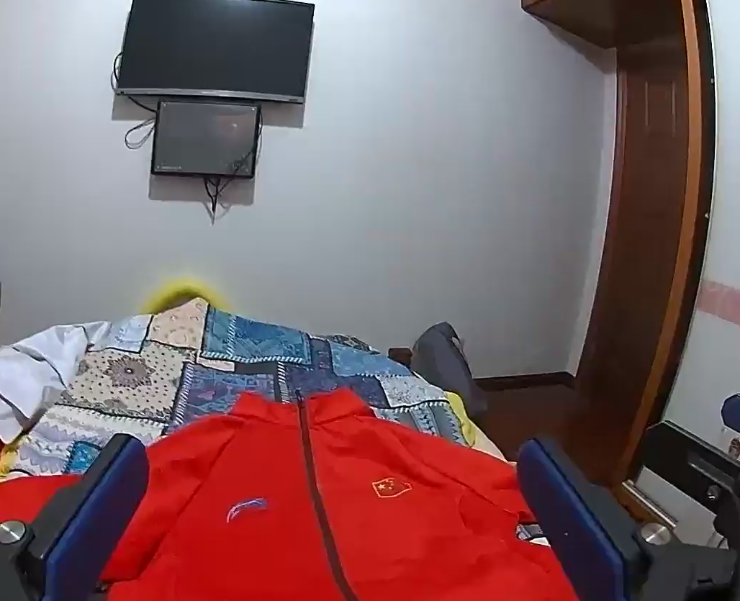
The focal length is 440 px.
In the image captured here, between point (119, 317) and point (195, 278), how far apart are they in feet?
1.229

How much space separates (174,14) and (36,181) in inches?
34.20

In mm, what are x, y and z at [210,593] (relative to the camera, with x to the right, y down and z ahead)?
(-161, 308, 367)

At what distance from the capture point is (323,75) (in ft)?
5.442

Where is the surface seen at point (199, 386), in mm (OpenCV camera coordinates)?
(-348, 176, 850)

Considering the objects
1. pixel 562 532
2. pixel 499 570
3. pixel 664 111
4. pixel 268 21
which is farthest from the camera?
pixel 664 111

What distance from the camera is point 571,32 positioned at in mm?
1966

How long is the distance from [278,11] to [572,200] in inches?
69.31

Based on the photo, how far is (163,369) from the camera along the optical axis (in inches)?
33.29

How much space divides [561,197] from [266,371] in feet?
6.277

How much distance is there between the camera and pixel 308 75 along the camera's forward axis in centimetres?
163.7

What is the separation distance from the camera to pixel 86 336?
2.951 ft

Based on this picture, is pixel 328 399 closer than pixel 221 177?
Yes

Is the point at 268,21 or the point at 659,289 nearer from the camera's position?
the point at 268,21

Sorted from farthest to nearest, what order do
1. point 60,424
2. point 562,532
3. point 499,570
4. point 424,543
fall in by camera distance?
point 60,424, point 424,543, point 499,570, point 562,532

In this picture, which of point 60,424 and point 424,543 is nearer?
point 424,543

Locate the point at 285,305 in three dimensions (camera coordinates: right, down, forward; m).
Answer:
(-0.359, 0.021, 1.861)

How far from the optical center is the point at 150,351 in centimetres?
88.1

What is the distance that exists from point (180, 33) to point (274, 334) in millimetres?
1256

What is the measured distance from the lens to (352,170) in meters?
1.803

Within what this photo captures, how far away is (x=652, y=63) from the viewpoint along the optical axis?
1796mm

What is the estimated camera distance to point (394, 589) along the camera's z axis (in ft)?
1.186

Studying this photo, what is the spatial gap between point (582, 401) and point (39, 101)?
3.054 metres
